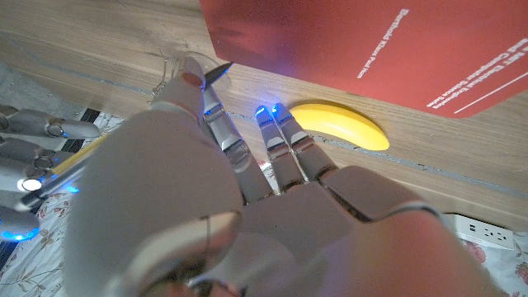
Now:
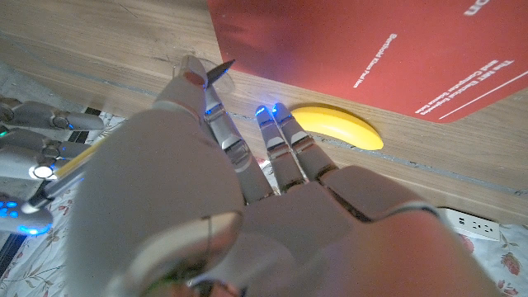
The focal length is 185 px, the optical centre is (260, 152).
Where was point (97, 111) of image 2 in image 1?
[96, 114]
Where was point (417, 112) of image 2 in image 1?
[429, 106]
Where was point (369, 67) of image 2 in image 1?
[375, 52]
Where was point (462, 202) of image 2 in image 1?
[473, 208]
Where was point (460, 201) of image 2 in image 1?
[471, 207]
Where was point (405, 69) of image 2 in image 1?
[417, 54]
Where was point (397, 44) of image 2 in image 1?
[408, 20]
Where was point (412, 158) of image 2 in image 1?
[419, 160]
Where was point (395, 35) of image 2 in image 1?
[406, 11]
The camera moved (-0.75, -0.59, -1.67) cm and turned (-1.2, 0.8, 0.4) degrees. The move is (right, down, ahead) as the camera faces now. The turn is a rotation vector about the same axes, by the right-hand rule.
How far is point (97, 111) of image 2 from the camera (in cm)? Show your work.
Match in image 1: (96, 114)
Lens distortion: small
Without the rotation = (96, 114) rotated by (1.2, -0.8, -0.4) degrees = (90, 111)
Shift in x = 90 − 97 = -7 px, too small to triangulate
Depth by eye ≈ 70.7 cm
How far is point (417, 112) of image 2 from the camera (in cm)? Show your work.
Match in image 1: (429, 106)
Lens distortion: small
Without the rotation = (429, 106) rotated by (1.2, -0.8, -0.4) degrees = (425, 101)
Shift in y = 101 − 112 = -11 px
Pixels from centre = 101 − 152 = -51 px
Depth = (focal length × move down − pixels from centre × move ahead) / shift = (185 × (-0.59) − (-51) × (-1.67)) / (-11) = (-109.15 − 85.17) / (-11) = -194.32 / (-11) = 17.7 cm
